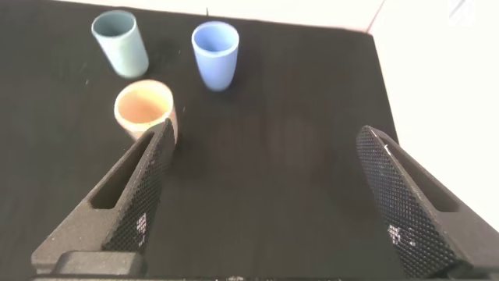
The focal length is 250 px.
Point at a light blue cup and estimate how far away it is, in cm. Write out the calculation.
Location: (215, 35)
Edges: (215, 21), (215, 90)
Size in the image = 90 - 21 = 69 px
Real size ~ 12.0 cm
Depth = focal length * real size / size in the image = 250 * 12.0 / 69 = 43.5 cm
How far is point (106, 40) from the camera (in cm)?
40.6
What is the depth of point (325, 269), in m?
0.36
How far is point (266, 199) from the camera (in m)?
0.40
